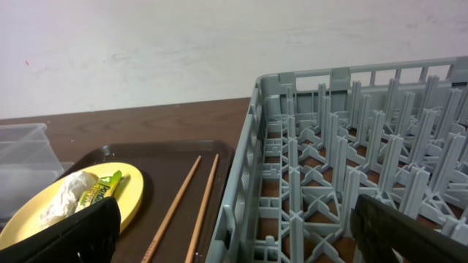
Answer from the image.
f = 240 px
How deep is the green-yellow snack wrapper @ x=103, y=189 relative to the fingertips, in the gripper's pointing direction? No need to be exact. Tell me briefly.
221 mm or so.
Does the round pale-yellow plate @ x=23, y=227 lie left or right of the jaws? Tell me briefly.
I'm going with left.
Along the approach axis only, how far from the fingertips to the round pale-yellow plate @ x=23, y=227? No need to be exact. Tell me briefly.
168 mm from the fingertips.
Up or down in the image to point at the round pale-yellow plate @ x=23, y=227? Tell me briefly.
Go down.
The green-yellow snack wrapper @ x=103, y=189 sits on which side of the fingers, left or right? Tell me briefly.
Left, no doubt.
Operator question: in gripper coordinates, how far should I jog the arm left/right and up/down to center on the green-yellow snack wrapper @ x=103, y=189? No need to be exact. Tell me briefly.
You'd move 200 mm to the left and 164 mm down.
